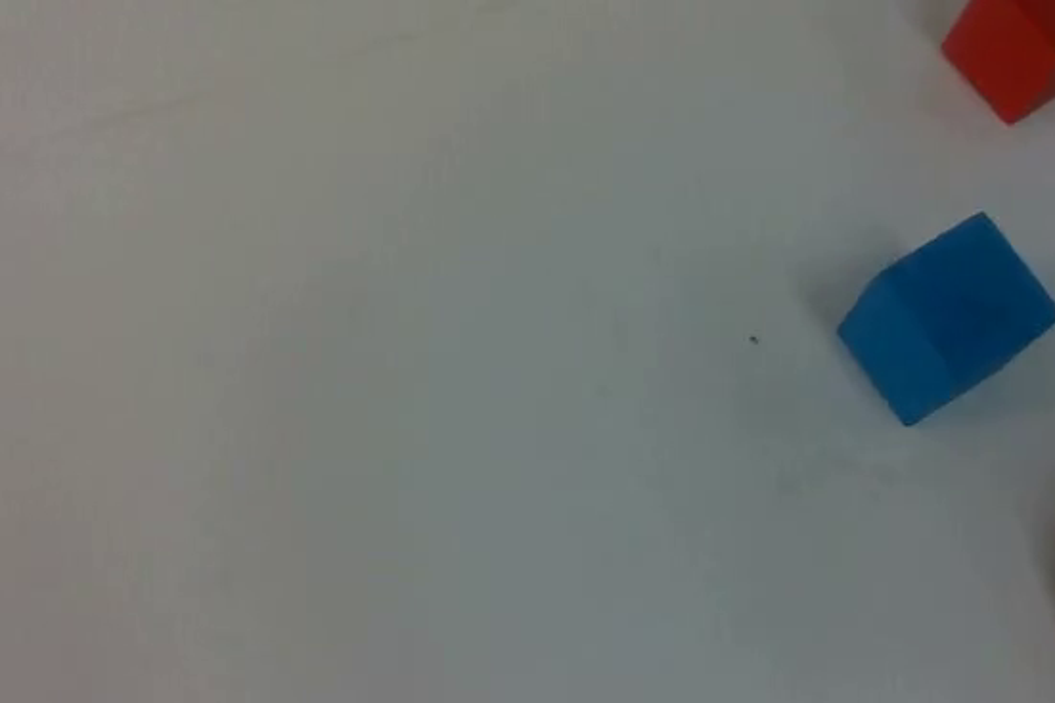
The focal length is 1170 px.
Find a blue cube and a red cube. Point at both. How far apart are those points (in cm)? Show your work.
Blue cube: at (948, 317), depth ≈ 41.8 cm
Red cube: at (1034, 46), depth ≈ 48.1 cm
Offset across the image ≈ 12.9 cm
Depth offset = 48.1 − 41.8 = 6.3 cm
Total distance = √(offset across the image² + depth offset²) = √(12.9² + 6.3²) = 14.4 cm
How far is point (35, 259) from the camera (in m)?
0.438
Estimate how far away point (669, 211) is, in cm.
47.9
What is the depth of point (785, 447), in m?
0.451
